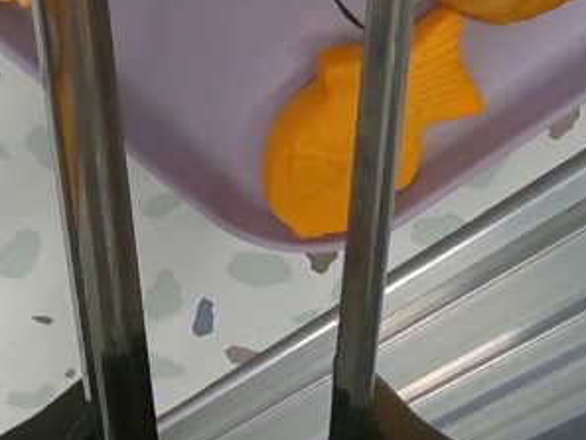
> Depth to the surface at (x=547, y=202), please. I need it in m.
0.208
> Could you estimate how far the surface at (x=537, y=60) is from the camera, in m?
0.180
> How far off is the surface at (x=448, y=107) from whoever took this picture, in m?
0.178
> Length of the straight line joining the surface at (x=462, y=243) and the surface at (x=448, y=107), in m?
0.053
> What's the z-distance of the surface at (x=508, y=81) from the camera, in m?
0.183
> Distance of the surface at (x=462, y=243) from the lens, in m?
0.218
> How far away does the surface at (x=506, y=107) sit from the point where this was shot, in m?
0.185
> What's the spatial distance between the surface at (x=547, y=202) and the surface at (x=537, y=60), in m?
0.045
